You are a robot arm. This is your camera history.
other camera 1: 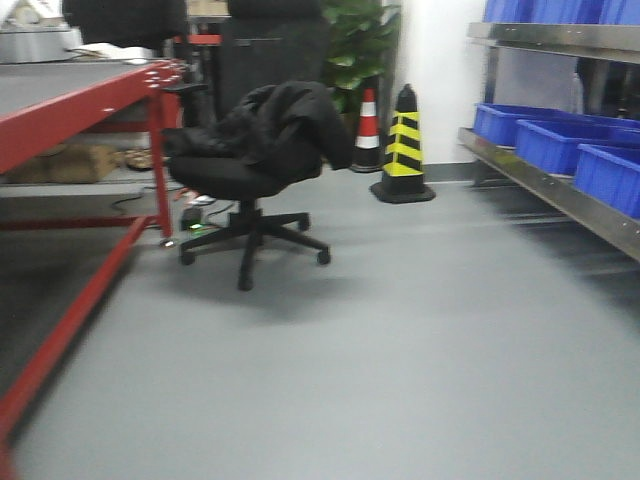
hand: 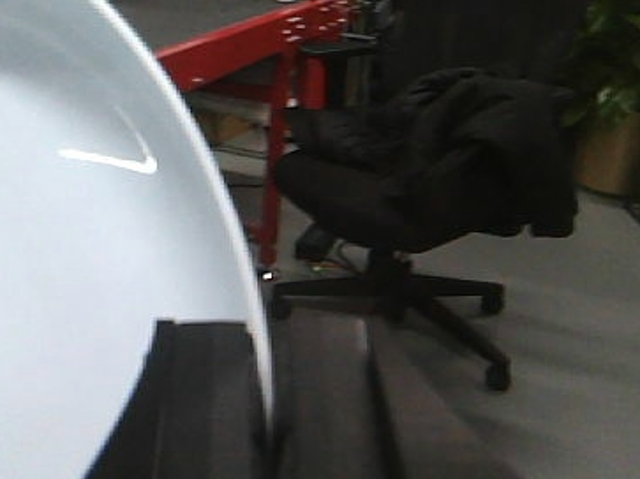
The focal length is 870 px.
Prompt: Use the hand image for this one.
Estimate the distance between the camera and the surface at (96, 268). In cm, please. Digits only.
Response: 16.0

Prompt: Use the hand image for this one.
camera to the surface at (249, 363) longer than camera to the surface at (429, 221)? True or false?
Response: False

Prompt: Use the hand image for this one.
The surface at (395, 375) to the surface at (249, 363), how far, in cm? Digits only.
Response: 1.7

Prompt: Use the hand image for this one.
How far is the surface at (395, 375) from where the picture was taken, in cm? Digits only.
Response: 10.5

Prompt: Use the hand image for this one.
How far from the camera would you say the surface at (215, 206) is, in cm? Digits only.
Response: 14.6

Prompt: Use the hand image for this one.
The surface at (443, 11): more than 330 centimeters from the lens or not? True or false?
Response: False

